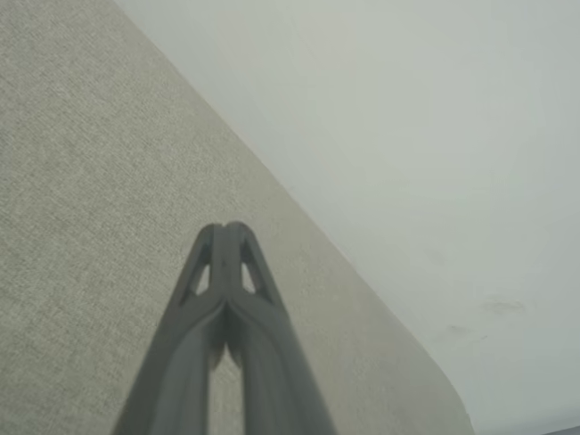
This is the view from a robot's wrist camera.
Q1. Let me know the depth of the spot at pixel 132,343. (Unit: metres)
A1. 0.208 m

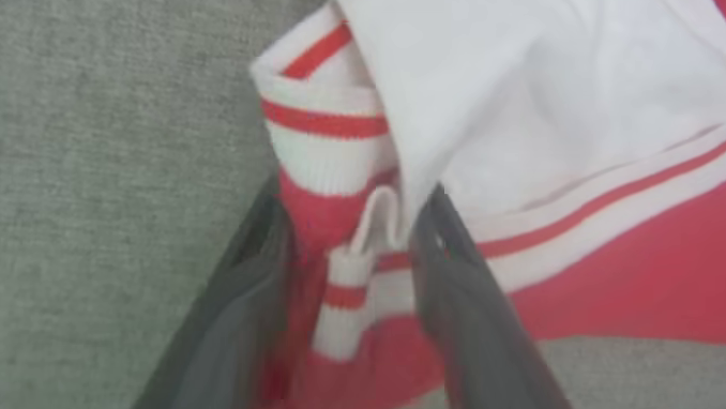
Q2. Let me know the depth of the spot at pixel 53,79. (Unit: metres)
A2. 0.109 m

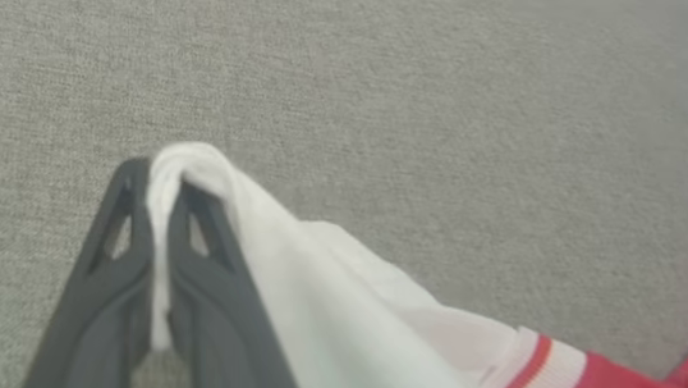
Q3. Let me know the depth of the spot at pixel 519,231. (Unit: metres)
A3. 0.228 m

